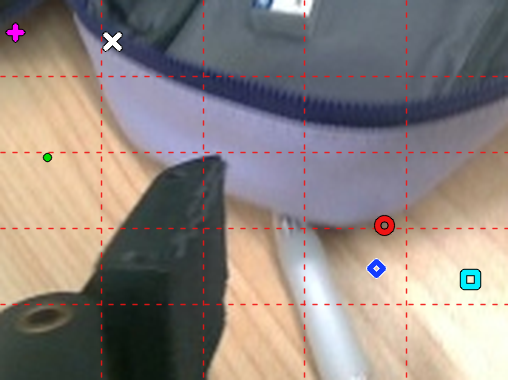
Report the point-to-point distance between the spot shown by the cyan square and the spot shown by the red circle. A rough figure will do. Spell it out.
Three centimetres.
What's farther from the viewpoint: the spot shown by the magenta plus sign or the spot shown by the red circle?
The spot shown by the magenta plus sign.
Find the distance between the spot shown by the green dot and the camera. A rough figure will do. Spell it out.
Nineteen centimetres.
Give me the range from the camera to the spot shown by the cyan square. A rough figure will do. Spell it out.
Sixteen centimetres.
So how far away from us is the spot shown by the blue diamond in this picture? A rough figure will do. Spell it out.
Sixteen centimetres.
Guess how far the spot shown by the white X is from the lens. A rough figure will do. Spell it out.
Sixteen centimetres.
